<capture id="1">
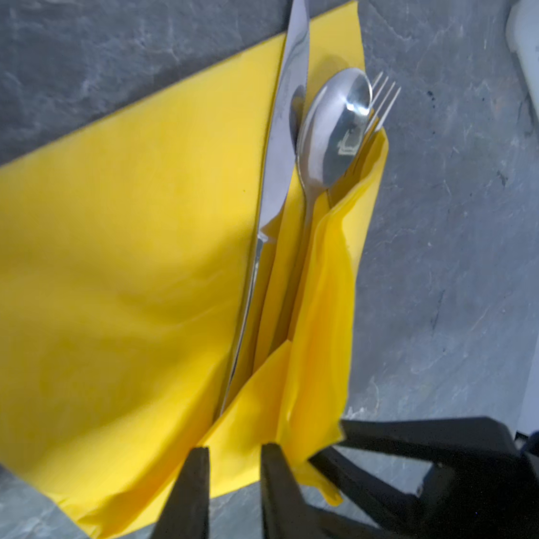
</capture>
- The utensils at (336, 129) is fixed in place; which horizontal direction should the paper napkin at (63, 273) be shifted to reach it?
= right
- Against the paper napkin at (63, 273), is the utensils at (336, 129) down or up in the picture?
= up
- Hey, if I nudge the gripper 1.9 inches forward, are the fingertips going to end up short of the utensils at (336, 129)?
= Yes
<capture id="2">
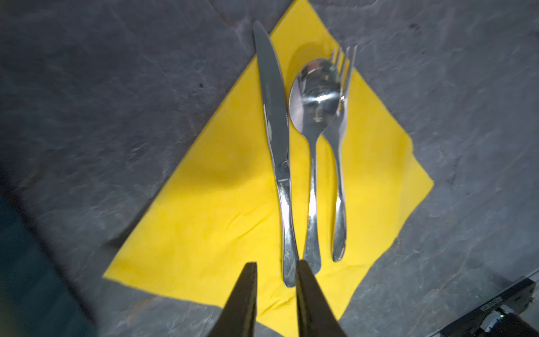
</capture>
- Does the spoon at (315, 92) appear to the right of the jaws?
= Yes
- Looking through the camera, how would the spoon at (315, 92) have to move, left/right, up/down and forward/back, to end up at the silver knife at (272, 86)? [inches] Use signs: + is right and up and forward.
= [-1.0, 0.2, 0.2]
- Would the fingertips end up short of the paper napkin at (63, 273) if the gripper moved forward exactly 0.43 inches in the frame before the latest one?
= Yes
